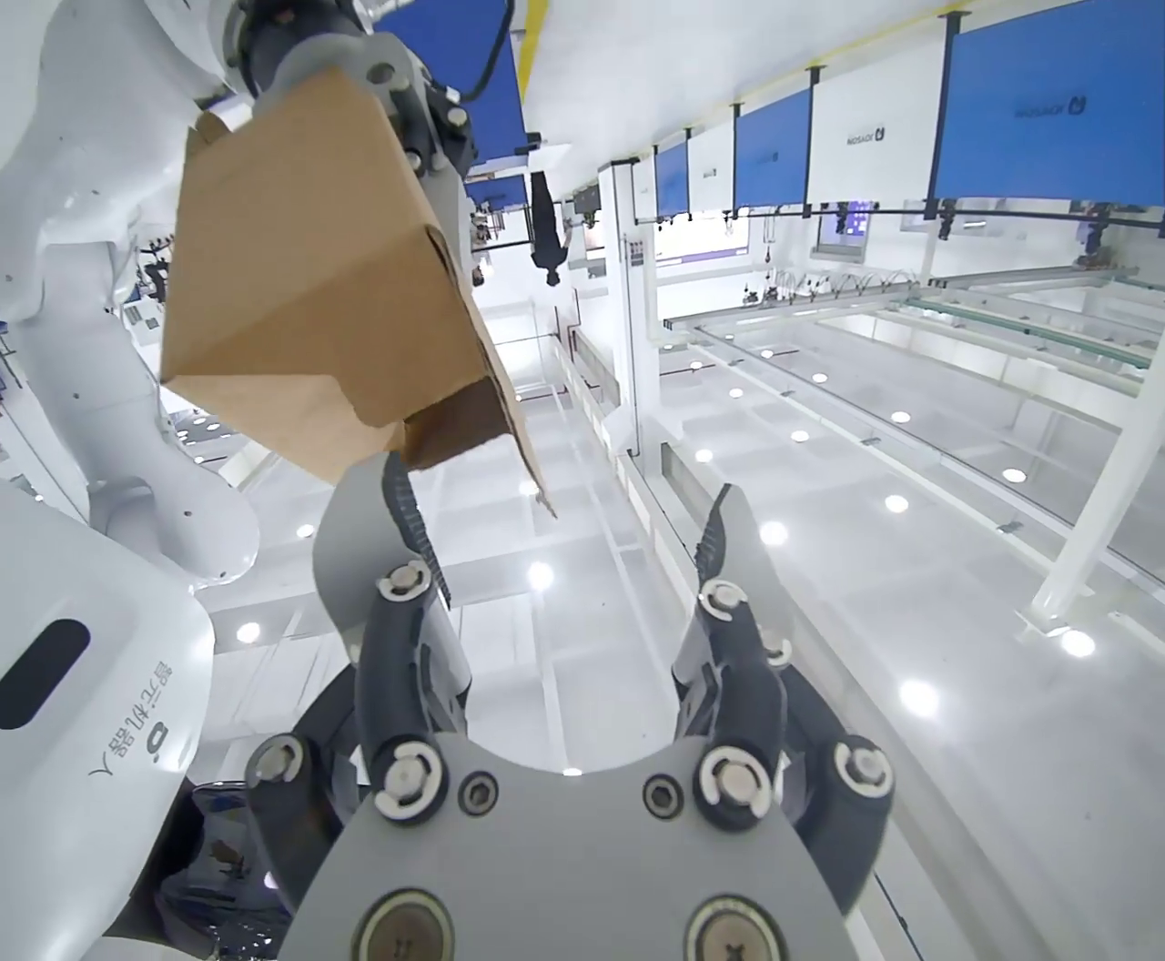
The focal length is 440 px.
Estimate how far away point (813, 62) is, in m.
2.945
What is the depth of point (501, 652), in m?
5.172
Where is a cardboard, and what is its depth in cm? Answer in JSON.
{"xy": [325, 325], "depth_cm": 10.7}
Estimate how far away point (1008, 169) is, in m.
2.121
